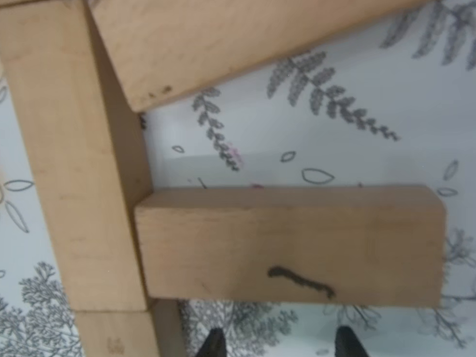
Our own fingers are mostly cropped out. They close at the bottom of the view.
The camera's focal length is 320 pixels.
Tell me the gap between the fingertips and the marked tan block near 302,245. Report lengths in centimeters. Approximately 3.5 cm
